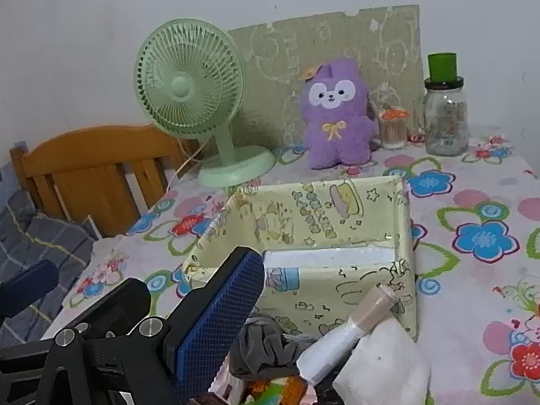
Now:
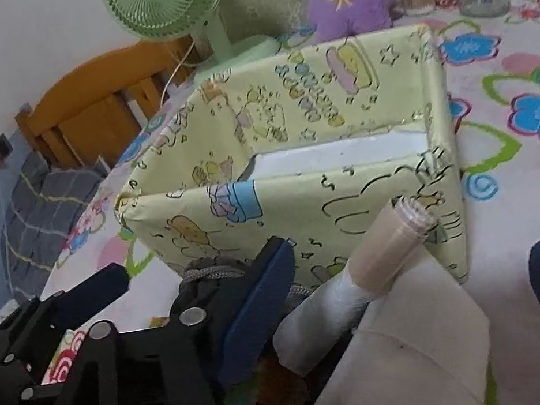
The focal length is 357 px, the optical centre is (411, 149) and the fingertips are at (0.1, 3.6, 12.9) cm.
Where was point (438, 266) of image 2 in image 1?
[400, 326]
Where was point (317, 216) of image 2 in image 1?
[331, 292]
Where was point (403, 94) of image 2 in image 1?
[380, 222]
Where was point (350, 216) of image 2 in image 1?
[350, 293]
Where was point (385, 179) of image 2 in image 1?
[373, 274]
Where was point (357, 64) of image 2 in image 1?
[350, 198]
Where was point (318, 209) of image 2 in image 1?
[332, 288]
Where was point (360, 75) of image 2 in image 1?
[351, 206]
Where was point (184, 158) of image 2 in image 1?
[224, 246]
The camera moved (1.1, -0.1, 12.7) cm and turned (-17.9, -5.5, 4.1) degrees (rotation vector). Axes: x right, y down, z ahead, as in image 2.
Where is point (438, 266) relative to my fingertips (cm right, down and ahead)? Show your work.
In image 1: (400, 326)
Lens distortion: too large to triangulate
Depth ≈ 14.5 cm
Right of the camera ≈ 1.2 cm
Down from the camera ≈ 5.0 cm
Offset = (right, down, depth) − fingertips = (1.2, 5.0, 14.5) − (0.1, 3.6, 12.9) = (1.1, 1.4, 1.6) cm
If I closed now, would that point be between the fingertips? maybe
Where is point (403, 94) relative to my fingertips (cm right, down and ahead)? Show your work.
In image 1: (380, 222)
Lens distortion: too large to triangulate
Depth ≈ 27.2 cm
Right of the camera = (x − centre x) × depth ÷ focal length = (403 − 411) × 27.2 ÷ 357 = -0.6 cm
Down from the camera = (y − centre y) × depth ÷ focal length = (94 − 149) × 27.2 ÷ 357 = -4.2 cm
Offset = (right, down, depth) − fingertips = (-0.6, -4.2, 27.2) − (0.1, 3.6, 12.9) = (-0.7, -7.8, 14.3) cm
If I closed now, would that point be between the fingertips? no
